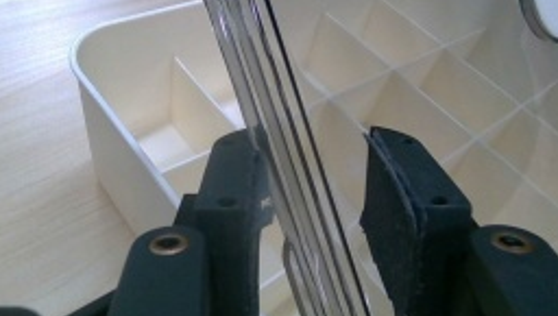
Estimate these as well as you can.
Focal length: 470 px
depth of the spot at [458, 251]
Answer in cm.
Approx. 7.9 cm.
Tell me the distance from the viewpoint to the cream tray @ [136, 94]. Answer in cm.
Approx. 24.5 cm.
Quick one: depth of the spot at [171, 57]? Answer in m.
Approx. 0.246 m.
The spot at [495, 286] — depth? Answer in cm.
Approx. 6.5 cm.
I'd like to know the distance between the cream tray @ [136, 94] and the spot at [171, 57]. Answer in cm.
Approx. 2.7 cm.
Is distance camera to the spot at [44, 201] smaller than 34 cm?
Yes.
